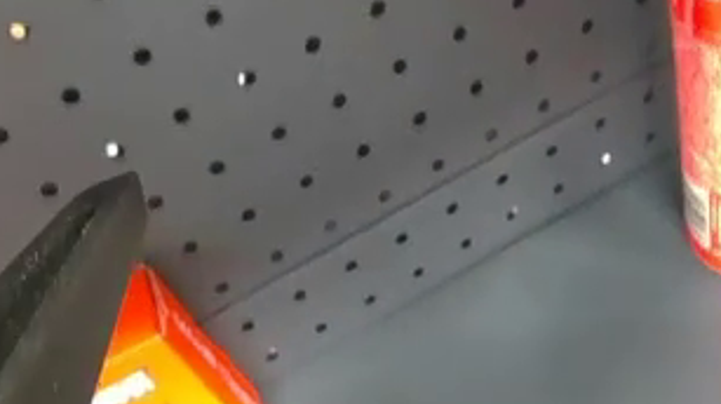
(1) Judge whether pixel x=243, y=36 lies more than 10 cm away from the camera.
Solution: Yes.
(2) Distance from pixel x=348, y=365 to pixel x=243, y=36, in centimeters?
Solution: 15.7
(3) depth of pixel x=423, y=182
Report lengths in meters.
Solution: 0.308
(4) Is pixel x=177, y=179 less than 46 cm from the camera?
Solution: Yes.
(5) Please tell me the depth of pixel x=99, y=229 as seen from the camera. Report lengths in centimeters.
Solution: 10.8
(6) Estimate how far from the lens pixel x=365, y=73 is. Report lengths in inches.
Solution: 10.6
